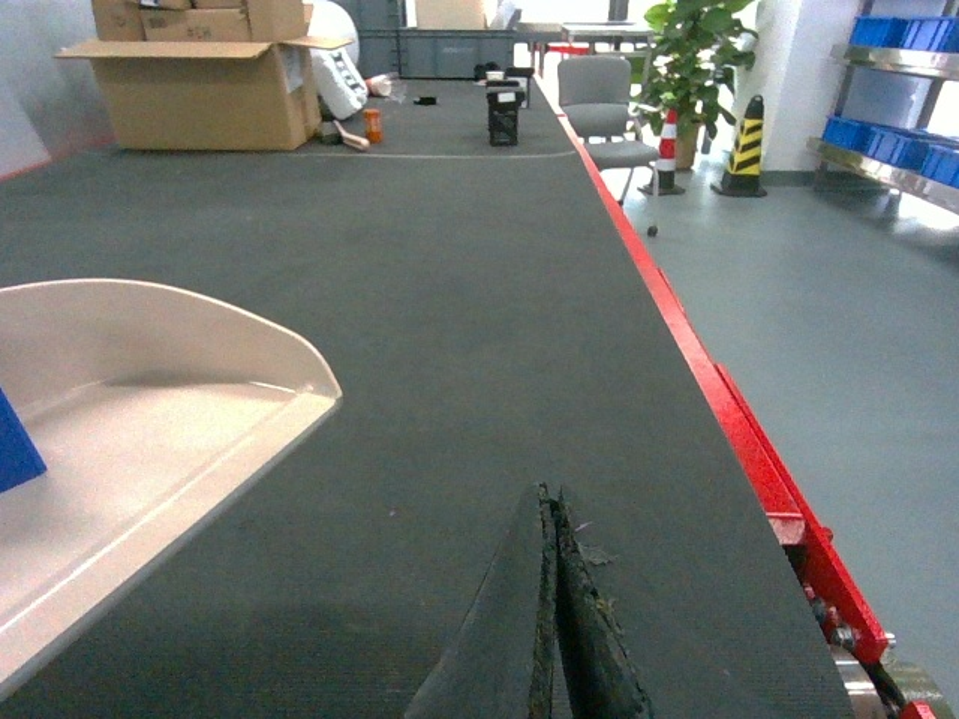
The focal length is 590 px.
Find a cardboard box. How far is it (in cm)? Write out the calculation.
Location: (168, 26)
Endpoints: (143, 25), (249, 25)
Size in the image = 249 - 143 = 106 px
Physical size: about 26.1 cm
Depth = focal length * physical size / size in the image = 590 * 26.1 / 106 = 145.3 cm
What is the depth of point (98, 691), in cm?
33.4
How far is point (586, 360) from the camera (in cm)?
65.1
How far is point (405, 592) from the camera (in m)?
0.39
